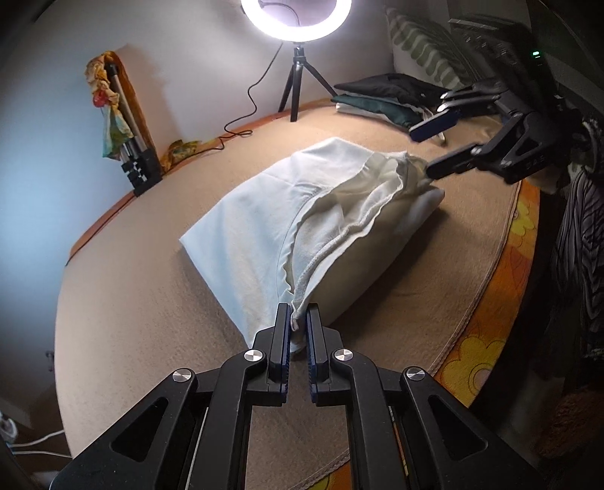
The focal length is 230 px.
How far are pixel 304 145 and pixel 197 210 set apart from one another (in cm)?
20.1

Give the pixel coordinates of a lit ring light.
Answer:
(296,19)

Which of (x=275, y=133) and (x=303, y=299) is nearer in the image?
(x=303, y=299)

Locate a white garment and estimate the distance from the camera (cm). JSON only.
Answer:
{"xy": [264, 225], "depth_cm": 17.8}

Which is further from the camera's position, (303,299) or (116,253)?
(116,253)

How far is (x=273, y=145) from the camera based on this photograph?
0.379 m

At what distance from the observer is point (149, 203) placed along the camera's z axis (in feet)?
1.119

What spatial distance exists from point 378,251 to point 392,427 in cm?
12.1

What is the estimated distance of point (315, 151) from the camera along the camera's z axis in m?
0.262

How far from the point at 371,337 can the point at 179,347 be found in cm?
14.9

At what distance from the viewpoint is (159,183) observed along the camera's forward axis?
1.295 feet

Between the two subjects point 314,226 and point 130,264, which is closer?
point 314,226

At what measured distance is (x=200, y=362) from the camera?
14.9 centimetres

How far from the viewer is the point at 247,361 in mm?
71

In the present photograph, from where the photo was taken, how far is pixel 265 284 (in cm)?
14.8

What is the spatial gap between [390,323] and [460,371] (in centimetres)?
6.5

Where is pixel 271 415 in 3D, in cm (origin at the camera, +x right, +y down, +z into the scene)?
(-1.7, 10.7, 11.8)

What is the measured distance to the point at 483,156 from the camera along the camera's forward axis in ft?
0.385

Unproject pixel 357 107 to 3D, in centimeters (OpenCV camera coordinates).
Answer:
(13.0, -30.4, 41.7)
